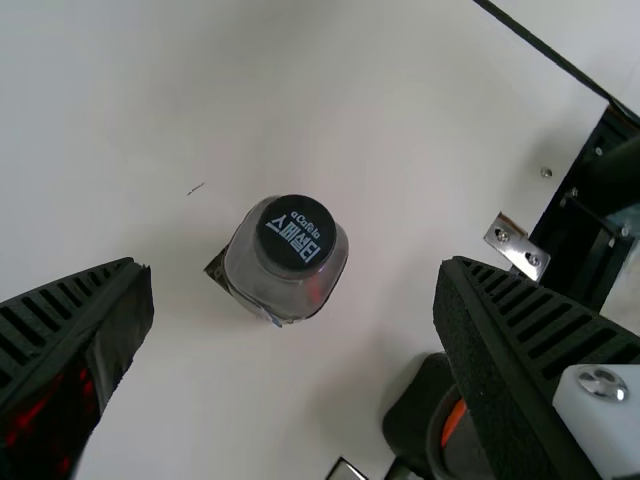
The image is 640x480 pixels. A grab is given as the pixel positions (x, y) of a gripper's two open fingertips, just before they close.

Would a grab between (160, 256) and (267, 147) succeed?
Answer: No

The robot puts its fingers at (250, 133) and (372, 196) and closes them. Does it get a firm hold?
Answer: No

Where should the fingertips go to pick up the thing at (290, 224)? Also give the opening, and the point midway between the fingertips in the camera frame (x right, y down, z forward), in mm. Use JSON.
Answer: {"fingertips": [[248, 331], [308, 183]], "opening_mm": 88, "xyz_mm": [-21, 10, 211]}

